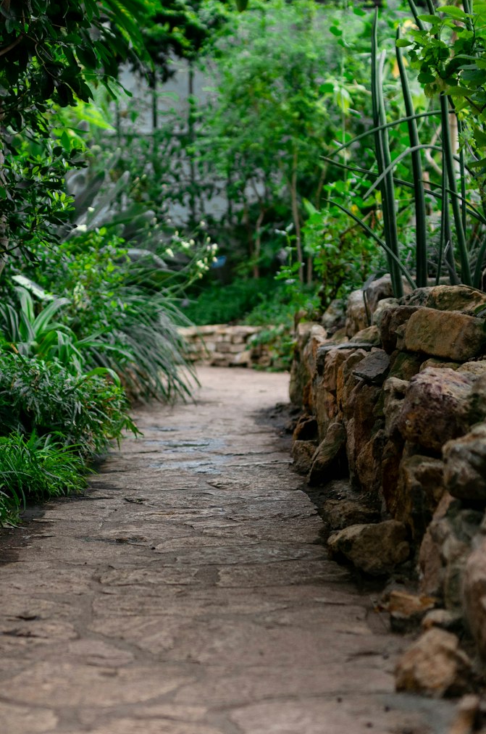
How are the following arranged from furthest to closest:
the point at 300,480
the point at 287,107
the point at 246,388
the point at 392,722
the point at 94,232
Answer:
1. the point at 287,107
2. the point at 246,388
3. the point at 94,232
4. the point at 300,480
5. the point at 392,722

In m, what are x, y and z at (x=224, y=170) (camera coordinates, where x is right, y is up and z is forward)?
(-0.24, 2.43, 11.15)

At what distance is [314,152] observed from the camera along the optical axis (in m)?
10.2

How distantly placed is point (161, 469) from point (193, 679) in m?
2.55

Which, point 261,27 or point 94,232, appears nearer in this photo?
point 94,232

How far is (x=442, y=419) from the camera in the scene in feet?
8.61

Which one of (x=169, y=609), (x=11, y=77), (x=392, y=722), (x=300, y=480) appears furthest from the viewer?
(x=300, y=480)

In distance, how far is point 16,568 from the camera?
2940 mm

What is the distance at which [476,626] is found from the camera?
1.84 metres

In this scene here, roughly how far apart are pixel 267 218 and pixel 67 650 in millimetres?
10241

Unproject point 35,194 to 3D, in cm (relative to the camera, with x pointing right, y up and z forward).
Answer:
(-88, 73, 376)

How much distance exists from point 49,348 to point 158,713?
3749 mm

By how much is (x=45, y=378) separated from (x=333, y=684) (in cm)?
289

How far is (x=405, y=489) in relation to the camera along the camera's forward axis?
9.15ft

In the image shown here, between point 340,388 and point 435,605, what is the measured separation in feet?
6.37

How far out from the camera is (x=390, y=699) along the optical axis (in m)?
1.91

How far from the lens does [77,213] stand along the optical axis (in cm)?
701

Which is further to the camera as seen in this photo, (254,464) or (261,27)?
(261,27)

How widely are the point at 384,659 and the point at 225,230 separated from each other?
10.4m

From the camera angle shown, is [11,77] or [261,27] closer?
[11,77]

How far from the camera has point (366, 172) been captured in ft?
12.8

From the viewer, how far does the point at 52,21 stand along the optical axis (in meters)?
3.35

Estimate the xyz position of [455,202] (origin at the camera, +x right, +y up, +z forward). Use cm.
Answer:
(87, 68, 374)
